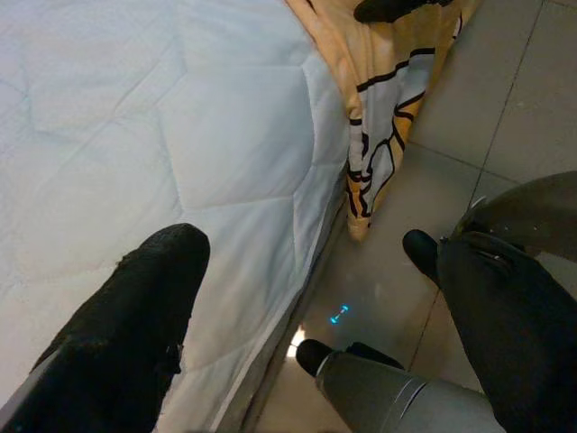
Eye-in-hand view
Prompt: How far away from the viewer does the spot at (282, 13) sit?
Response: Close to 31.5 cm.

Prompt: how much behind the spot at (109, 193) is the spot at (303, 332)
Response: Estimated 49.7 cm.

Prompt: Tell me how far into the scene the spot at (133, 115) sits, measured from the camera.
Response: I'd say 28.1 cm.

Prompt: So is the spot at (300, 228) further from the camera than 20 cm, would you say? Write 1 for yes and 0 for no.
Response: 1

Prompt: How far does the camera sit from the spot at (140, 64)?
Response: About 29.2 cm from the camera.

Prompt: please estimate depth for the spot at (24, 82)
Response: About 29.0 cm.

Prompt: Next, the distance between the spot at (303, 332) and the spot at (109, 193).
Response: approx 58.0 cm

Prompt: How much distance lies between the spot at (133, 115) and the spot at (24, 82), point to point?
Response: About 9.7 cm, straight-line.

